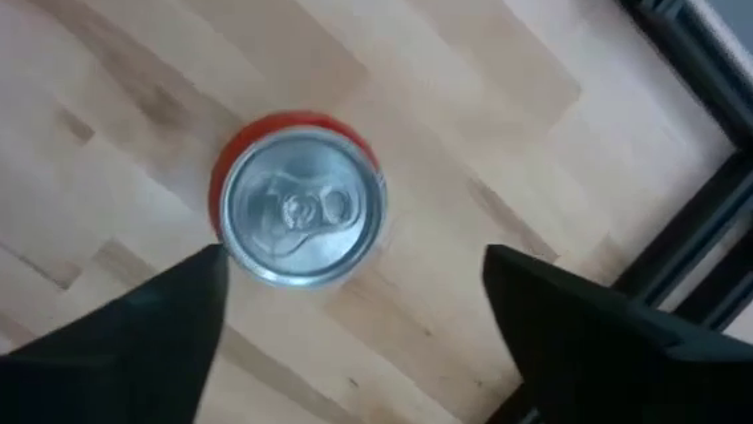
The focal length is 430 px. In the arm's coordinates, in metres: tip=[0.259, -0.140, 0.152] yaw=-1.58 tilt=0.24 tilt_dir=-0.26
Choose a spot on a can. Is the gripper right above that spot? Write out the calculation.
Can: at (298, 182)
Going straight down, the gripper lands at: (351, 234)
Gap right in the image ≈ -0.017 m
Gap up in the image ≈ 0.018 m
Image right, in the arm's axes = (cos(yaw), sin(yaw)) = (cos(-1.58), sin(-1.58)) = (-0.009, -1.000)
Image up, in the arm's axes = (-sin(yaw), cos(yaw)) = (1.000, -0.009)
Move = gap right × image right + gap up × image up = -0.017 × (-0.009, -1.000) + 0.018 × (1.000, -0.009) = (0.018, 0.017) m
Goal = tip + move = (0.259, -0.140) + (0.018, 0.017) = (0.277, -0.123) m
Length of the move = √(0.018² + 0.017²) = 0.025 m
Lined up (within 0.02 m)? 0.025 ≥ 0.02, so no
